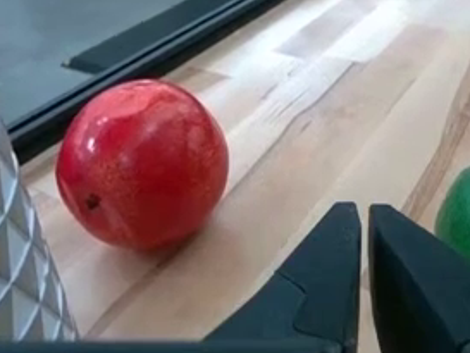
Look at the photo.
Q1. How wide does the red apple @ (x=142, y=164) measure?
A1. Best guess: 79 millimetres.

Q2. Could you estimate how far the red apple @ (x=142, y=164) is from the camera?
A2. I'd say 248 millimetres.

